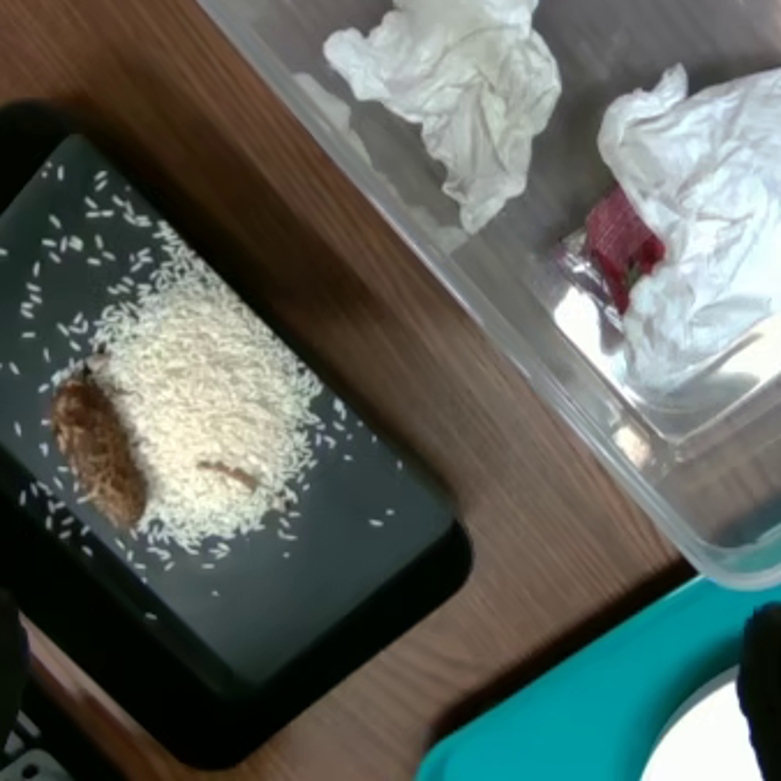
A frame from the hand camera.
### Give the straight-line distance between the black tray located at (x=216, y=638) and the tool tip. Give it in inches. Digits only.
12.4

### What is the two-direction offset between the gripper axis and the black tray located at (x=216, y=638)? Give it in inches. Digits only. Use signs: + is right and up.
[-3.4, -8.6]

